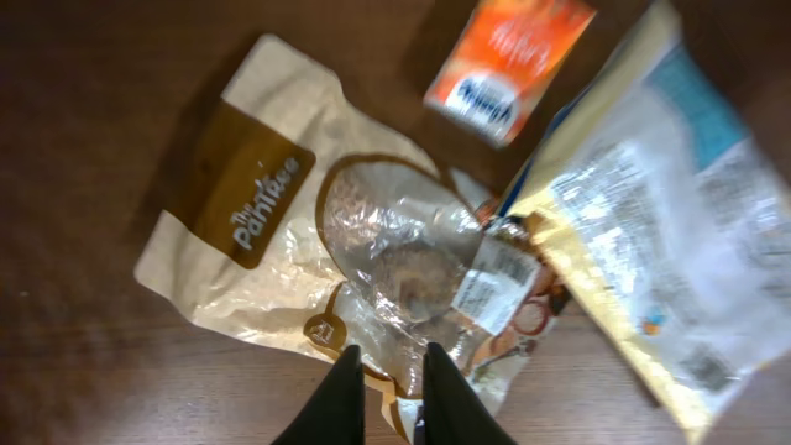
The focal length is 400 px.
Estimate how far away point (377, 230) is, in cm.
21.6
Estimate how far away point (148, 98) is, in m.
0.24
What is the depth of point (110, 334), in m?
0.26
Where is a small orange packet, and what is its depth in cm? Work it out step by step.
Location: (520, 36)
Edge pixels: (464, 30), (551, 81)
Size in pixels = √((551 - 464)² + (81 - 30)²) = 101 px
True size ≈ 5.0 cm
Distance from the camera = focal length × true size / size in pixels = 400 × 5.0 / 101 = 19.8 cm
